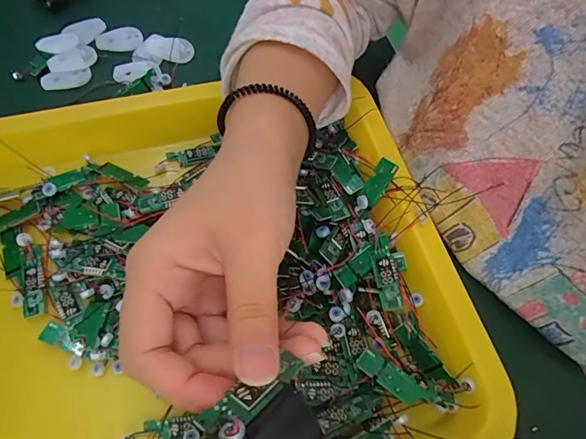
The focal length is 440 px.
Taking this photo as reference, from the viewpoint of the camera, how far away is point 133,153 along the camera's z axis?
0.31 meters

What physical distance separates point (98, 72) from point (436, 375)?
31.1cm

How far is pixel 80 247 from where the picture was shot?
263 millimetres

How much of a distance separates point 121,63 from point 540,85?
11.07 inches

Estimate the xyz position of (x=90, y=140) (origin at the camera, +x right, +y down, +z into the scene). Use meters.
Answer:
(-0.136, -0.053, 0.291)

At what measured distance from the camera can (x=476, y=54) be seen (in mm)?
229

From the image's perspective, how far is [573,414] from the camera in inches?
10.59

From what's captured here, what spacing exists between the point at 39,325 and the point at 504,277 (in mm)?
272

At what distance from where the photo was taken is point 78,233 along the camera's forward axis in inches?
10.56

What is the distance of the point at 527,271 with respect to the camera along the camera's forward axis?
261 mm

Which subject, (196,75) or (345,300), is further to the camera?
(196,75)

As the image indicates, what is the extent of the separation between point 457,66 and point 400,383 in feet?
0.56

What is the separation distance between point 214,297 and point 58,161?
0.586ft

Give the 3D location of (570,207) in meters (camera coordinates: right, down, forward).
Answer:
(0.136, -0.006, 0.226)

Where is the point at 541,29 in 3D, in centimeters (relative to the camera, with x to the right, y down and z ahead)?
(11.0, -8.5, 20.5)

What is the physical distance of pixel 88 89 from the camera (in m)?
0.32

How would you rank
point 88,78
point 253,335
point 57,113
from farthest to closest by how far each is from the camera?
1. point 88,78
2. point 57,113
3. point 253,335

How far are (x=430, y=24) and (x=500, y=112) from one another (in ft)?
0.26

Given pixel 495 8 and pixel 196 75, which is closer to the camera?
pixel 495 8

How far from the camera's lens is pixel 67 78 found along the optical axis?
325 millimetres

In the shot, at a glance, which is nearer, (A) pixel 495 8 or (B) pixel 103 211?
(A) pixel 495 8

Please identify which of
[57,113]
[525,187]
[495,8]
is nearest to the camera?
[495,8]

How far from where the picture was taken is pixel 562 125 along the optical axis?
21.7cm
